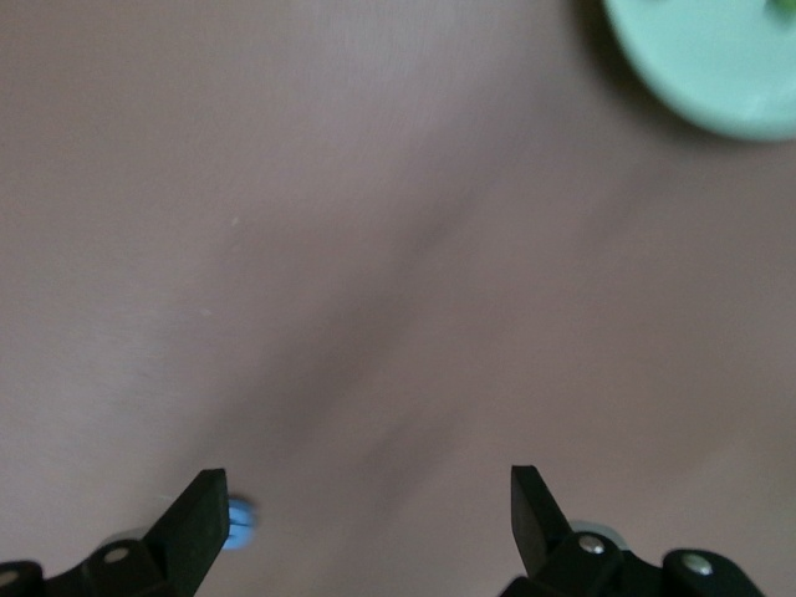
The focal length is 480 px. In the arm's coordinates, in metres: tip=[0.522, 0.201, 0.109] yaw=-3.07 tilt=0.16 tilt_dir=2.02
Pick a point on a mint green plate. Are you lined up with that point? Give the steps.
Mint green plate: at (709, 62)
Spot straight below the gripper: (367, 352)
Gap right in the picture: about 0.177 m
Gap up in the picture: about 0.151 m
Picture right, in the arm's axes = (cos(yaw), sin(yaw)) = (cos(-3.07), sin(-3.07)) = (-0.997, -0.072)
Picture up, in the arm's axes = (-sin(yaw), cos(yaw)) = (0.072, -0.997)
Move = gap right * picture right + gap up * picture up = 0.177 * (-0.997, -0.072) + 0.151 * (0.072, -0.997) = (-0.166, -0.163) m
Target = tip + move = (0.522, 0.201) + (-0.166, -0.163) = (0.356, 0.038) m
Length of the move = sqrt((-0.166)^2 + (-0.163)^2) = 0.233 m
Lined up (within 0.02 m)? 0.233 >= 0.02, so no
